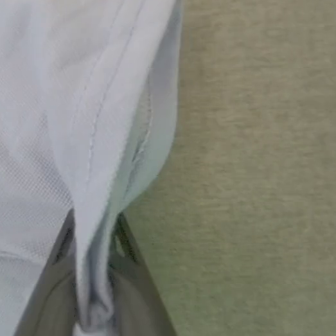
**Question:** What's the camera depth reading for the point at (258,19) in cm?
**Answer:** 13.7 cm

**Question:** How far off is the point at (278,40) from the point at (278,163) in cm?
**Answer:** 4.9 cm

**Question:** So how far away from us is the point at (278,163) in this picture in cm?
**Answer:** 13.2 cm

